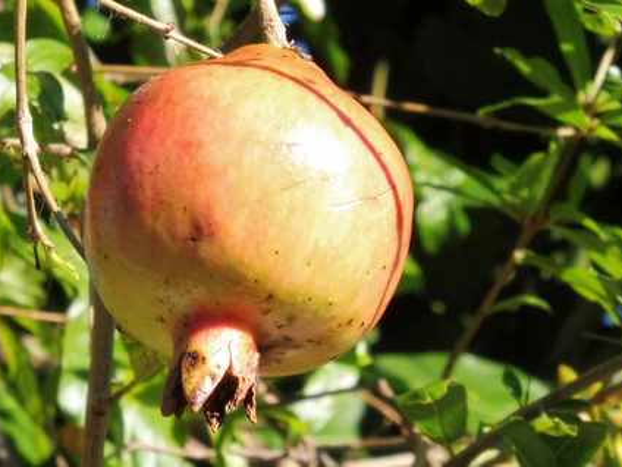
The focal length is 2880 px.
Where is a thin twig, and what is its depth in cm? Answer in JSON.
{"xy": [531, 219], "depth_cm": 98.5}
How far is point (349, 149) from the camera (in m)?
0.642
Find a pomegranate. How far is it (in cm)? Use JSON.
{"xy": [245, 223], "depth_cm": 62.9}
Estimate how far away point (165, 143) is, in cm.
63.6
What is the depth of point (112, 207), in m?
0.641
